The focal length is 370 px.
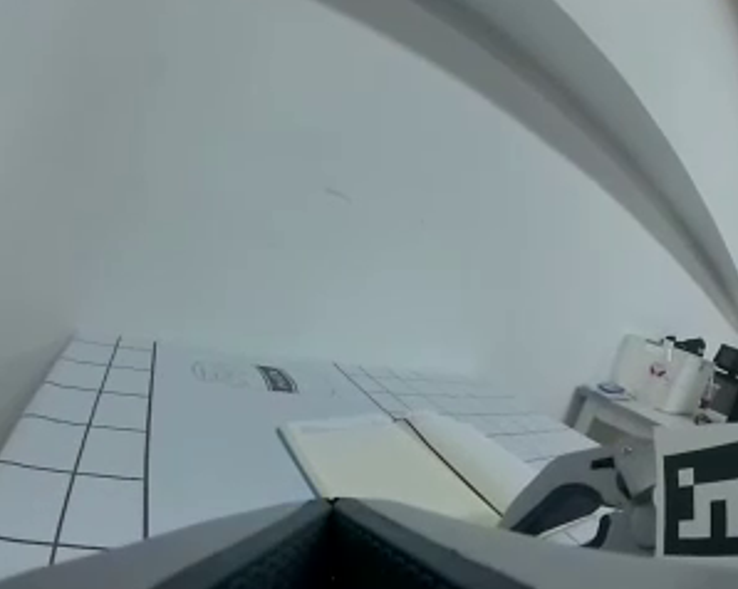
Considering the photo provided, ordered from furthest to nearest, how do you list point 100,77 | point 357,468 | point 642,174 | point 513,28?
point 642,174, point 513,28, point 100,77, point 357,468

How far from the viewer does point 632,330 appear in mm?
1259

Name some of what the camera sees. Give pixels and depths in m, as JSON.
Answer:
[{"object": "notebook", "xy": [404, 459], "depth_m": 0.375}]

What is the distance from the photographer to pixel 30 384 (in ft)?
1.317

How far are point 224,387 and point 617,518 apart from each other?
1.345 ft

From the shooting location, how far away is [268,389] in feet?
1.510

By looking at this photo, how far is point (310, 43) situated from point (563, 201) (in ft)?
2.234

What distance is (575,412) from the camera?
1.140m

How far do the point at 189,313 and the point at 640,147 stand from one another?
1.189 metres

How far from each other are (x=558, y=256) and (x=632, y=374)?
1.959ft

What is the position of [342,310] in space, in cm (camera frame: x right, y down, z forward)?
(-4.4, 2.7, 63.8)

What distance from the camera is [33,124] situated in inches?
13.84

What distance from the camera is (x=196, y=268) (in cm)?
50.3

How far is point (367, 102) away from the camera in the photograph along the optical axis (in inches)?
22.61

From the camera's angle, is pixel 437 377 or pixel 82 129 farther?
pixel 437 377

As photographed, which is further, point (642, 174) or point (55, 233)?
point (642, 174)

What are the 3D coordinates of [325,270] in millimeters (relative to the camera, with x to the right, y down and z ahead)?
(-70, -39, 605)

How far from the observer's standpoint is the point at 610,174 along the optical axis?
0.961m
